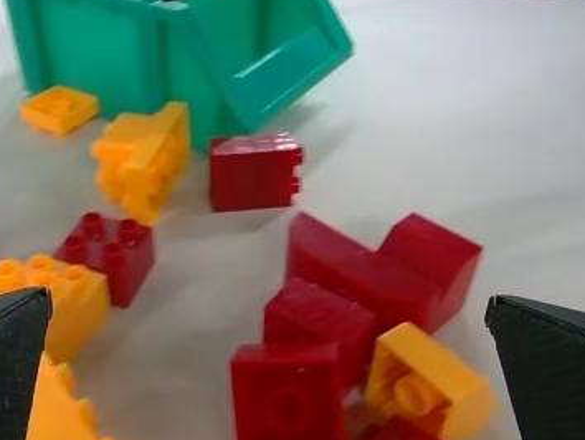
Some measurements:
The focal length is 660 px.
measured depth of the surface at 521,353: 9.8 centimetres
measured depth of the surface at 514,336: 10.0 centimetres
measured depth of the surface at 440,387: 20.4 centimetres
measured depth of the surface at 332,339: 21.6 centimetres
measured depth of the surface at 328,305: 23.3 centimetres
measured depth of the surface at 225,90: 35.7 centimetres
